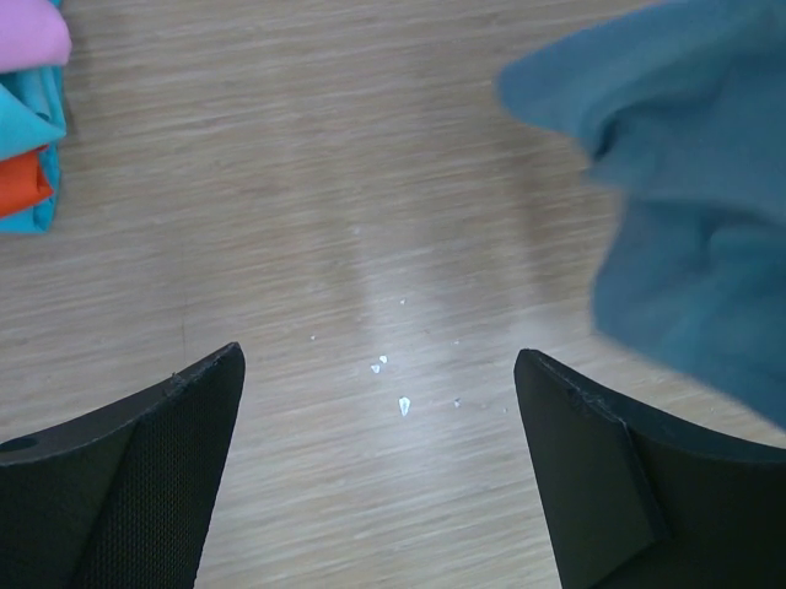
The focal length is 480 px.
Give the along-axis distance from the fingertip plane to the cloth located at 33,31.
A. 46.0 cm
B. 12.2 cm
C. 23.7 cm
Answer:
C
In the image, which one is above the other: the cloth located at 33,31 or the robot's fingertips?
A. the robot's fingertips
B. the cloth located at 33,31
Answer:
B
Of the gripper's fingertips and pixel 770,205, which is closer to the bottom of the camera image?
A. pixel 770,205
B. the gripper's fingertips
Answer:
B
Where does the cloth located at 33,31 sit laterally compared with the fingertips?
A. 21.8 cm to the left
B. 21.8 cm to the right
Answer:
A
